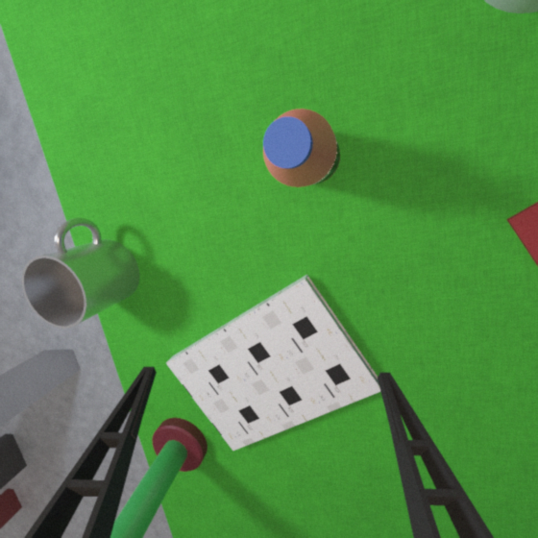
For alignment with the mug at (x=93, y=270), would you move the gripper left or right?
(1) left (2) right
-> (1) left
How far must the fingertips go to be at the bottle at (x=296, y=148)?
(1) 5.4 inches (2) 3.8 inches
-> (1) 5.4 inches
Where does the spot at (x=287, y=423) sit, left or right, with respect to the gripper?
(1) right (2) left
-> (1) right
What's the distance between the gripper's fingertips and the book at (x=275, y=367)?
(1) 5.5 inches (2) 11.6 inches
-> (2) 11.6 inches
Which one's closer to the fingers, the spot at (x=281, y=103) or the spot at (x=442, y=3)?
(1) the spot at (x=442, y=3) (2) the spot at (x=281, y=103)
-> (2) the spot at (x=281, y=103)
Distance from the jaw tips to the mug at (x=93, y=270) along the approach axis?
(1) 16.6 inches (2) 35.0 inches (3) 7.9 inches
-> (3) 7.9 inches
